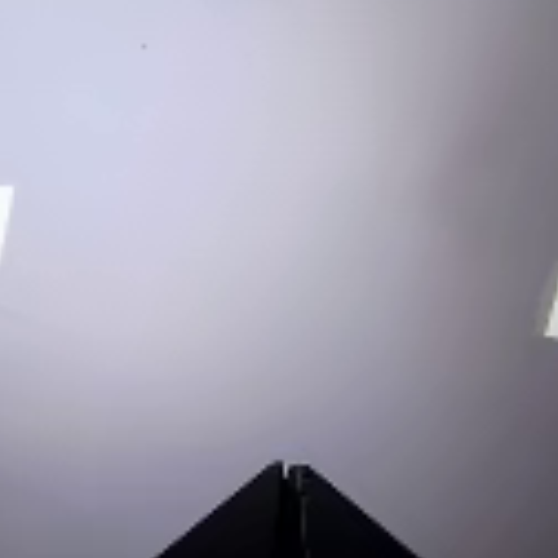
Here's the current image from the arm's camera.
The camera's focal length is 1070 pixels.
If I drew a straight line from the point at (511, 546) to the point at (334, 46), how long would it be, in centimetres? Approximately 23.8 centimetres.
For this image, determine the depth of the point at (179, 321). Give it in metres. Approximately 0.410 metres.
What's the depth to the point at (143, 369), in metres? Approximately 0.410 metres.
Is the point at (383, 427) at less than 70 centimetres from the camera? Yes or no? Yes.
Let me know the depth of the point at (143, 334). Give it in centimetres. Approximately 40.7 centimetres.
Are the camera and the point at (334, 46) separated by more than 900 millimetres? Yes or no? No.
